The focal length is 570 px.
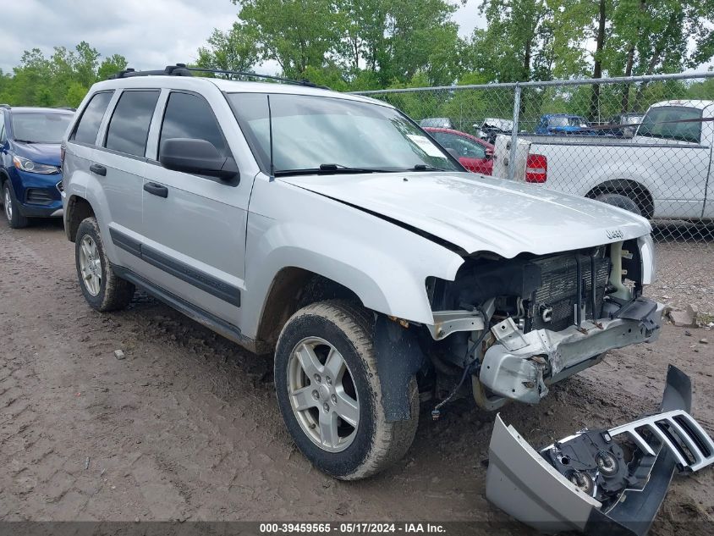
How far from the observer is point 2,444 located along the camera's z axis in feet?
9.97

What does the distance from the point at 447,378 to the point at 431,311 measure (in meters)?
0.72

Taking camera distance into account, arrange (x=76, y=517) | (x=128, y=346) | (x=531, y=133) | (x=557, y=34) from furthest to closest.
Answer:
(x=557, y=34)
(x=531, y=133)
(x=128, y=346)
(x=76, y=517)

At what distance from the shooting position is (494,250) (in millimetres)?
2260

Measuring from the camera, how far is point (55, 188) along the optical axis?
8598 mm

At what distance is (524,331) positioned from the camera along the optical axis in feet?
8.42

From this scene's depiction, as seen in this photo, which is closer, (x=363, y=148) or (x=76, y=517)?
(x=76, y=517)

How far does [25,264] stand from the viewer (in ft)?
22.7

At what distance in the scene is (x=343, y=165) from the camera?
133 inches

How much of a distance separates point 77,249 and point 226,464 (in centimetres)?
314

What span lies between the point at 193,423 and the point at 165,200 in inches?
55.4

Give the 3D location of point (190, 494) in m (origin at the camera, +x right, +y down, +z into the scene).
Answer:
(-0.78, 1.07, 2.69)

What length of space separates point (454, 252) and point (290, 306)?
3.81 feet

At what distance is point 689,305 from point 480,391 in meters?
4.00

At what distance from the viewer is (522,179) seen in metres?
6.79

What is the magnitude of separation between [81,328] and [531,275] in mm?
3845

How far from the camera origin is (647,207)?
755cm

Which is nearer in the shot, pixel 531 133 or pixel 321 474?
pixel 321 474

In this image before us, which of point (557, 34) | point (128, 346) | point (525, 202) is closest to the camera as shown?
point (525, 202)

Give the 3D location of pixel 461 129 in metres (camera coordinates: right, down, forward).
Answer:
(1.64, -2.17, 8.97)

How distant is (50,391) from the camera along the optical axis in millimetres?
3659

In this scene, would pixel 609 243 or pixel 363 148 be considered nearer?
pixel 609 243

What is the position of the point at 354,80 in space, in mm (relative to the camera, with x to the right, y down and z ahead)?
(-205, -13039, 39813)
